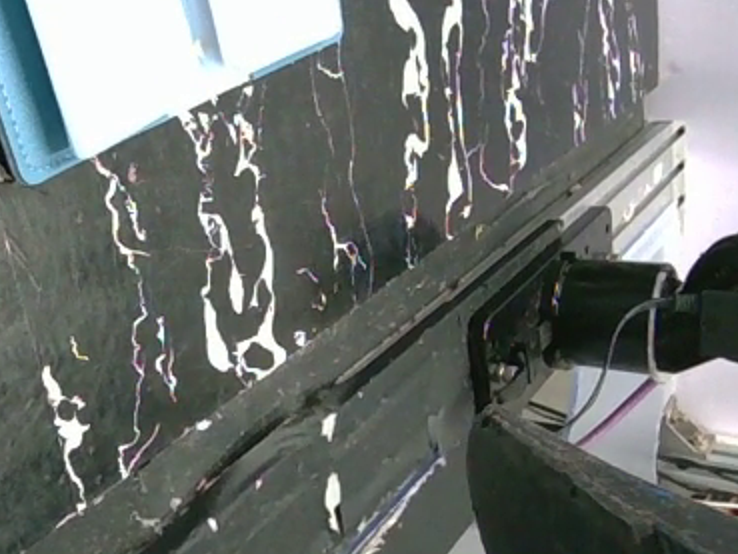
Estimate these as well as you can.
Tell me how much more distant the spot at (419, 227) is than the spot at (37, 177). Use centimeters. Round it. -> The spot at (419, 227) is 19 centimeters farther back.
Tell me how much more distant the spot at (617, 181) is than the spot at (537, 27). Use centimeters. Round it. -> The spot at (617, 181) is 15 centimeters farther back.
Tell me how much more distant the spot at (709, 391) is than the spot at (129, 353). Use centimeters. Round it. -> The spot at (709, 391) is 56 centimeters farther back.
